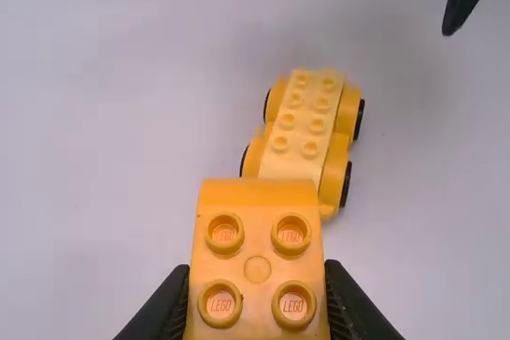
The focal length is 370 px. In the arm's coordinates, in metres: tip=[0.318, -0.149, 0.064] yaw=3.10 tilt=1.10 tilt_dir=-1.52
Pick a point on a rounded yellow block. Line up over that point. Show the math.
Rounded yellow block: at (257, 271)
Spot straight below the gripper: (257, 284)
Gap right in the image ≈ 0.002 m
Gap up in the image ≈ 0.001 m
Image right, in the arm's axes = (cos(yaw), sin(yaw)) = (cos(3.10), sin(3.10)) = (-0.999, 0.042)
Image up, in the arm's axes = (-sin(yaw), cos(yaw)) = (-0.042, -0.999)
Move = gap right × image right + gap up × image up = 0.002 × (-0.999, 0.042) + 0.001 × (-0.042, -0.999) = (-0.002, -0.001) m
New position = tip + move = (0.318, -0.149) + (-0.002, -0.001) = (0.316, -0.150) m
Distance to move = √((-0.002)² + (-0.001)²) = 0.002 m
Lined up to begin with (within 0.02 m)? 0.002 < 0.02, so yes
